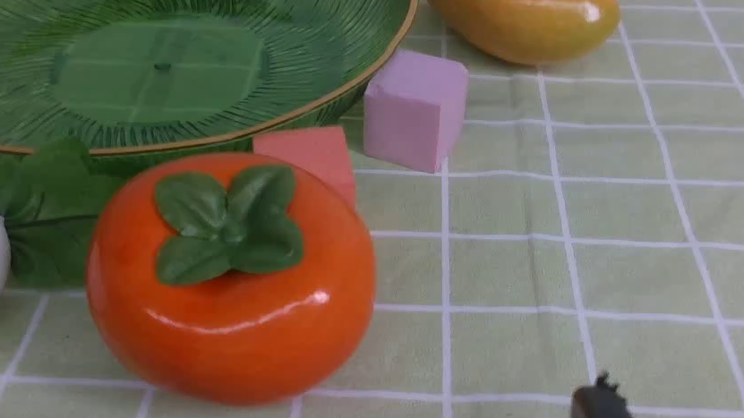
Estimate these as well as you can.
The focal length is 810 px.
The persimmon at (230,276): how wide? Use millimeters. 85
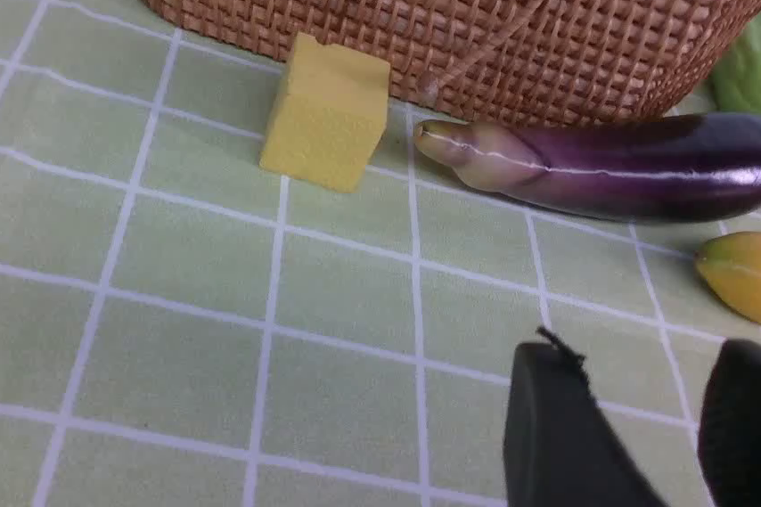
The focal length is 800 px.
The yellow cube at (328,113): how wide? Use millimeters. 36
